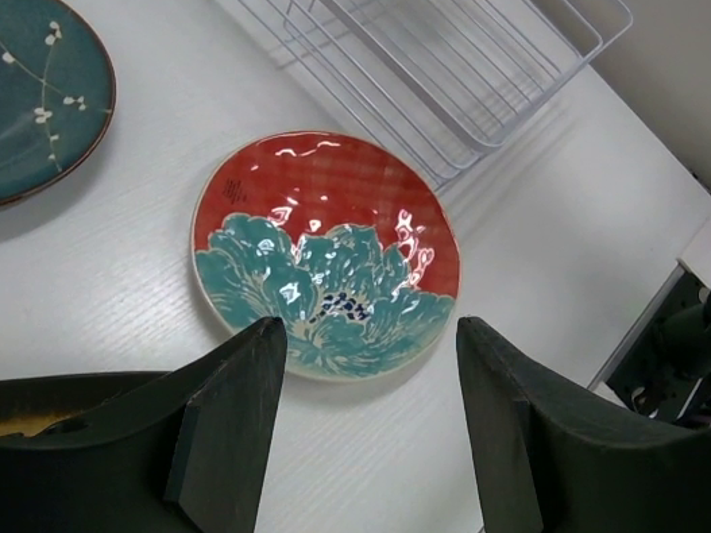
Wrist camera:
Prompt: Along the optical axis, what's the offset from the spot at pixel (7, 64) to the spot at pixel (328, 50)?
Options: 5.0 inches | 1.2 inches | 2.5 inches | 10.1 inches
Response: 5.0 inches

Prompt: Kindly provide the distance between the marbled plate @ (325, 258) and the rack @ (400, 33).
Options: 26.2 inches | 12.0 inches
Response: 12.0 inches

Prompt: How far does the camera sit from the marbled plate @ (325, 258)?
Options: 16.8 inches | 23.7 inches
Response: 16.8 inches

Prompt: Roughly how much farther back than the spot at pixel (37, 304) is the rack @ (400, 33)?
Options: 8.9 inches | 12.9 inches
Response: 8.9 inches

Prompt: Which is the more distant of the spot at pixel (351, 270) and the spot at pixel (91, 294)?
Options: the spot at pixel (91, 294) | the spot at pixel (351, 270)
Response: the spot at pixel (351, 270)

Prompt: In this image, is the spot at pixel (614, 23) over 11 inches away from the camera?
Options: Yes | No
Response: Yes

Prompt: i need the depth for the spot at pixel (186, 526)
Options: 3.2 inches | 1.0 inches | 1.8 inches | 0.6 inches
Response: 3.2 inches

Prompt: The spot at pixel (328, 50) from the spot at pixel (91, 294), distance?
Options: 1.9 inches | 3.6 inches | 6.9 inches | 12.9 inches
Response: 12.9 inches

